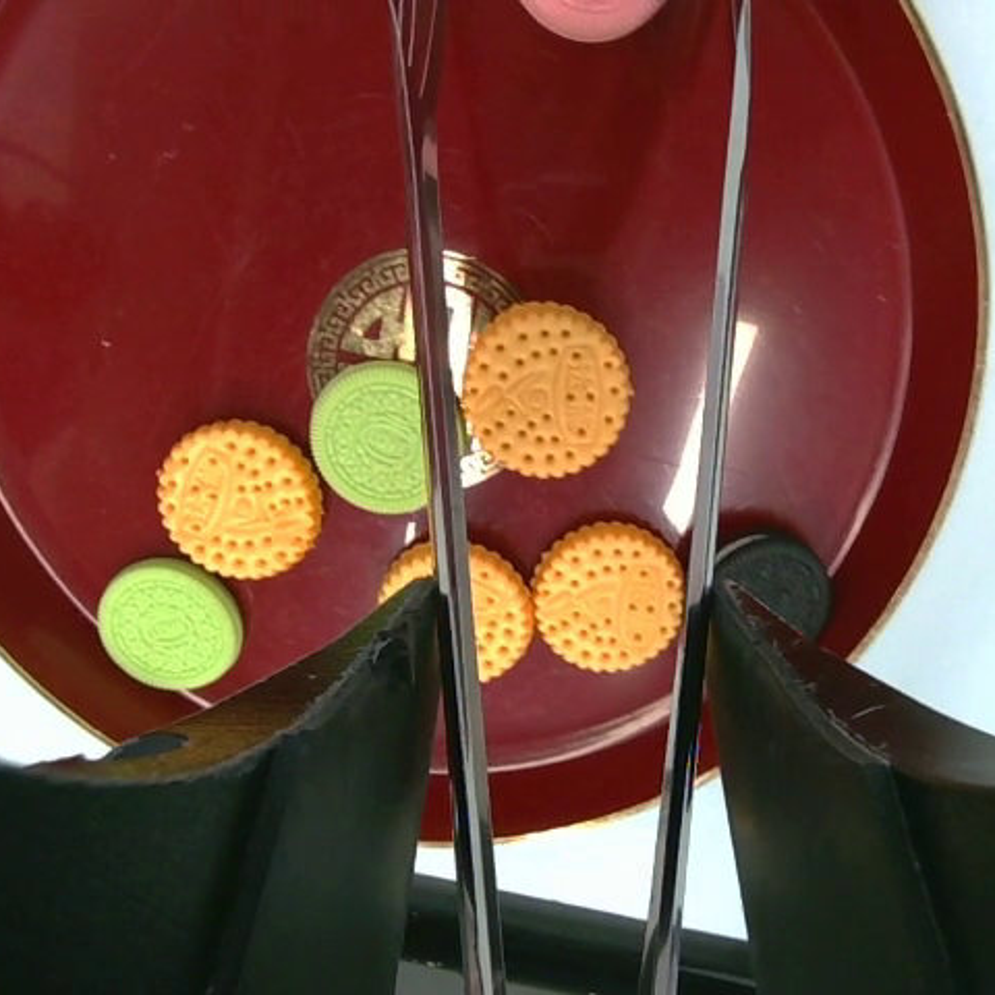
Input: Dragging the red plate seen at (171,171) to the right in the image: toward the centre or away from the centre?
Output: toward the centre
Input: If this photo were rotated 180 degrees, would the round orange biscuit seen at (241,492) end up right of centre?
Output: yes
